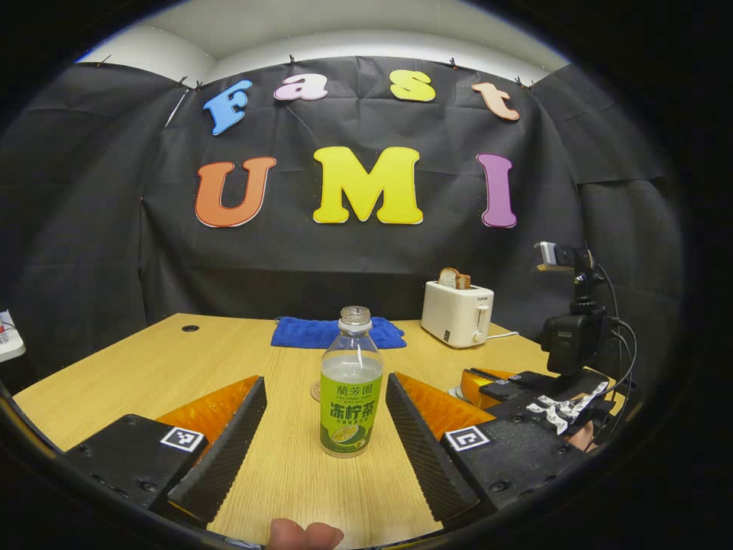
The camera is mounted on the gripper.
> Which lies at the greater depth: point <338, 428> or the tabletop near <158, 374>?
The tabletop near <158, 374>
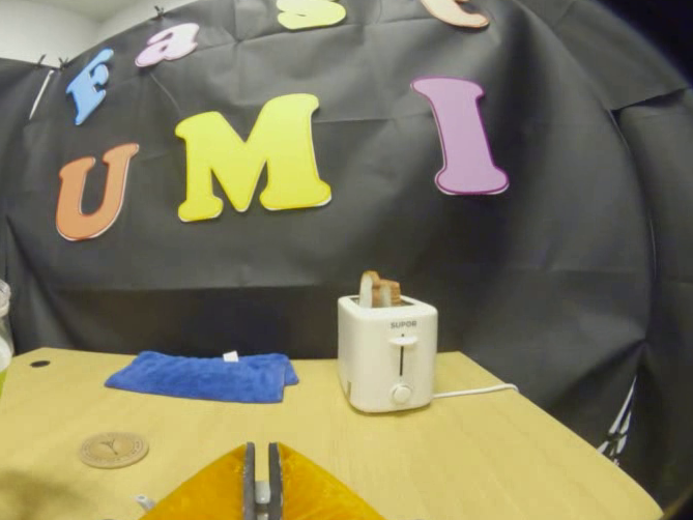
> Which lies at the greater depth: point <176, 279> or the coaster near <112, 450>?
Point <176, 279>
